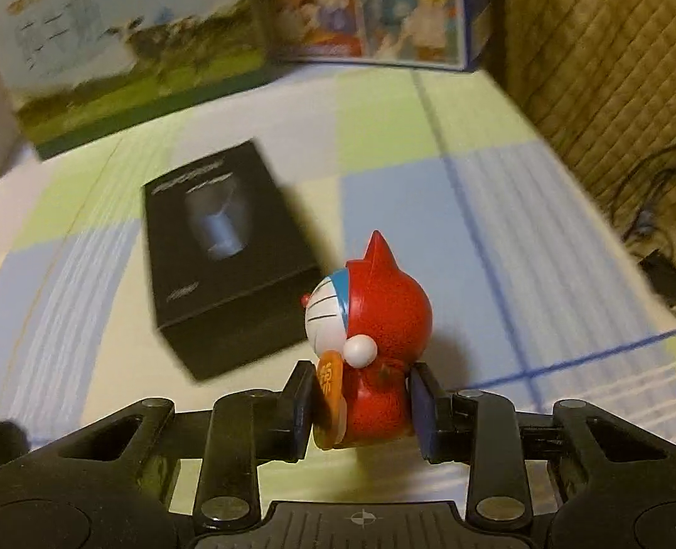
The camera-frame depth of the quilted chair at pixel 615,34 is 0.443 metres.
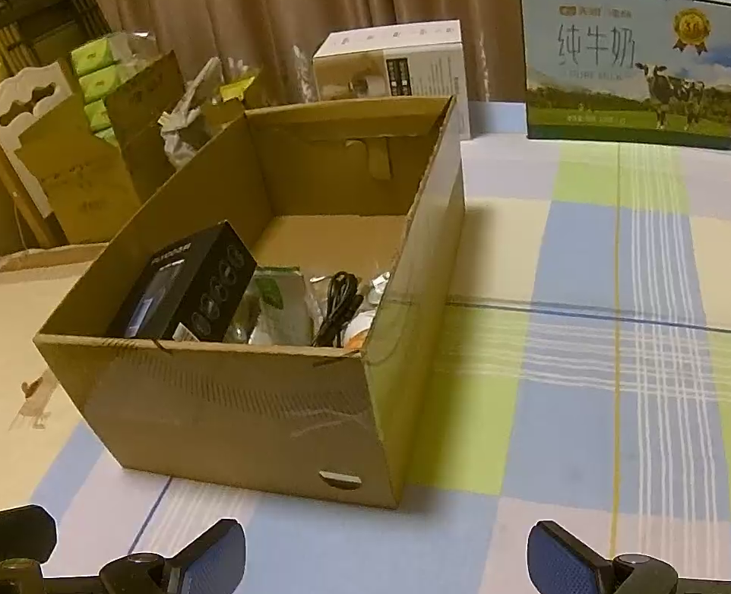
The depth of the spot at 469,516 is 0.308 metres.
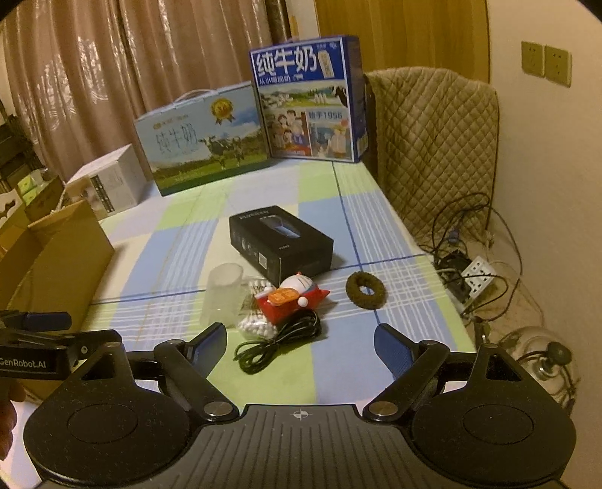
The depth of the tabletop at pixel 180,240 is 0.461 metres.
